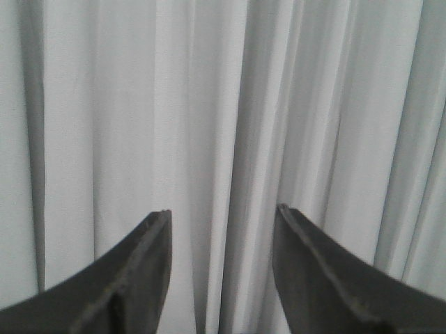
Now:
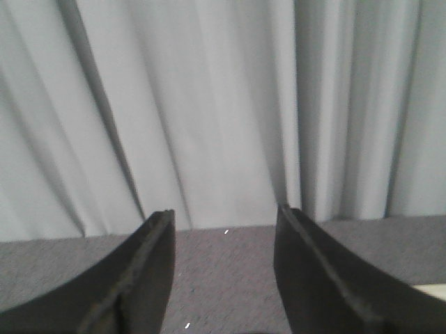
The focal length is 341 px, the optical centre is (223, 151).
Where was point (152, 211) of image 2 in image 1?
hidden
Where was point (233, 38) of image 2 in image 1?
[178, 142]
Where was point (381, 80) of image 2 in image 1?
[300, 199]
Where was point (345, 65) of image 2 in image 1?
[271, 182]
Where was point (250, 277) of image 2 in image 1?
out of view
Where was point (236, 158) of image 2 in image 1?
hidden
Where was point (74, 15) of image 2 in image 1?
[34, 96]
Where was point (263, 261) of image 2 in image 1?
out of view
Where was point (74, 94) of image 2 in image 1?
[11, 166]
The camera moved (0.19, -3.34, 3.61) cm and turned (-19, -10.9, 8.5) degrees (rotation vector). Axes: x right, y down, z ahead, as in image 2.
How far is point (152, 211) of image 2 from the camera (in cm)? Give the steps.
In image 1: hidden, so can't triangulate
Depth by eye ~ 68.9 cm
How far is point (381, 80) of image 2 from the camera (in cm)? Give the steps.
In image 1: (300, 199)
Lens distortion: small
Without the rotation = (300, 199) rotated by (19, 10.9, -8.5) degrees = (372, 66)
Disparity in y = 66 - 80 = -14 px
Pixels from centre = 66 - 151 = -85 px
Depth = (focal length * move down - pixels from centre * move ahead) / disparity = (341 * (-3.34) - (-85) * 3.61) / (-14) = (-1138.94 - (-306.85)) / (-14) = -832.09 / (-14) = 59.4 cm
